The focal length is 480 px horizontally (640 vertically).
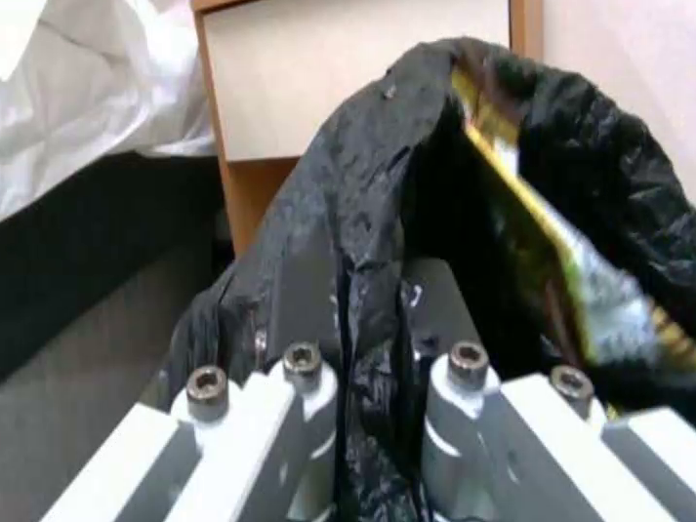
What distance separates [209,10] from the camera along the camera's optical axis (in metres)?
0.599

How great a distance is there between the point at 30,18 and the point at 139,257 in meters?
0.339

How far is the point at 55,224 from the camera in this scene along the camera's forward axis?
515 millimetres

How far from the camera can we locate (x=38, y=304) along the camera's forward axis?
505 millimetres

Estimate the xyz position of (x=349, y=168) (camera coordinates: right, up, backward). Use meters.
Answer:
(0.000, 0.017, -0.116)

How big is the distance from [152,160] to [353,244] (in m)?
0.632

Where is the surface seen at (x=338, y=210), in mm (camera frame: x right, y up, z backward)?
(-3, 9, -110)

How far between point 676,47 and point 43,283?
0.880m

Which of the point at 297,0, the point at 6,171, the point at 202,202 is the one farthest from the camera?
the point at 202,202

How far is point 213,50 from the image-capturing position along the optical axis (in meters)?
0.619

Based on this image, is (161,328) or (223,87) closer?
(223,87)

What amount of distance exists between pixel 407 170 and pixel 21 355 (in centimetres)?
54.1

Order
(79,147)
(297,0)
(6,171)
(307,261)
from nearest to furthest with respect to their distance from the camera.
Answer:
(307,261)
(6,171)
(79,147)
(297,0)

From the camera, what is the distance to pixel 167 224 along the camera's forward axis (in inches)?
27.72

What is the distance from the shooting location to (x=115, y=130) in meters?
0.510

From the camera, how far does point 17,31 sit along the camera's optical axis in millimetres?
357

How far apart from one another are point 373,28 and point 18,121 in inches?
14.43

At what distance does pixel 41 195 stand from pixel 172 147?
195 millimetres

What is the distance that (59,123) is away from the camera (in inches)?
18.04

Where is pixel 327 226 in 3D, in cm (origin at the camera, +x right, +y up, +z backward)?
(-0.5, 0.6, -10.8)

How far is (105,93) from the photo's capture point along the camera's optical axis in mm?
494

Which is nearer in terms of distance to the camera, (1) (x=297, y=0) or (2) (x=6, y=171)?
(2) (x=6, y=171)

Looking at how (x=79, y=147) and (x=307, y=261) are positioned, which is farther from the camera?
(x=79, y=147)
